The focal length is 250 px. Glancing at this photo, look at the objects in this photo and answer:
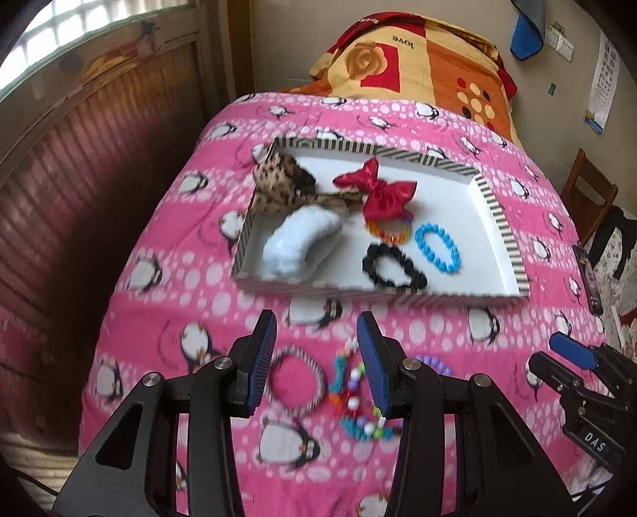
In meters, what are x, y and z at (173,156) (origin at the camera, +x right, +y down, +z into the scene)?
(-0.325, -0.239, 0.460)

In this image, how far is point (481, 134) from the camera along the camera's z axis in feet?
1.272

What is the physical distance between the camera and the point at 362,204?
11.74 inches

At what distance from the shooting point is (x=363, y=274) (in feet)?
0.811

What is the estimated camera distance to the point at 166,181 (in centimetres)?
45.9

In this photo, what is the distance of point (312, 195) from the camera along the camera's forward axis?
0.273 m

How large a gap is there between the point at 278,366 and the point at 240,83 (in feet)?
2.508

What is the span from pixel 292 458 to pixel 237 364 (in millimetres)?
149

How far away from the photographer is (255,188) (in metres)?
0.253

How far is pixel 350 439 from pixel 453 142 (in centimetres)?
49.3

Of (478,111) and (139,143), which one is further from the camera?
(478,111)

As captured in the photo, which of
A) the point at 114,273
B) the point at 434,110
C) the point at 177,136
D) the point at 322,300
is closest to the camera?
the point at 322,300

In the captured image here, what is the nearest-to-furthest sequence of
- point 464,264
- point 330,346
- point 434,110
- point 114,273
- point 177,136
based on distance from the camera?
point 330,346, point 464,264, point 114,273, point 434,110, point 177,136

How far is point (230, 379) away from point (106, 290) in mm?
412

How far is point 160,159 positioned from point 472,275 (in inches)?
23.40

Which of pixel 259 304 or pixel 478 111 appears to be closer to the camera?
pixel 259 304

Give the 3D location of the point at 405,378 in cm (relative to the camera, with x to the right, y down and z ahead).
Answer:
(3.0, 4.0, 7.2)

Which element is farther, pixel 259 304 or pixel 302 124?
pixel 302 124

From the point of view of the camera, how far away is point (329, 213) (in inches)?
9.53

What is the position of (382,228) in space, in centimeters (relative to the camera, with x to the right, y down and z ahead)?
(7.8, -3.7, 27.9)

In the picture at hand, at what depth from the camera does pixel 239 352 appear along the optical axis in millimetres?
84

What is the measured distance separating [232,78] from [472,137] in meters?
0.652

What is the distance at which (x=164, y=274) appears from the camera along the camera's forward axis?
0.232 metres
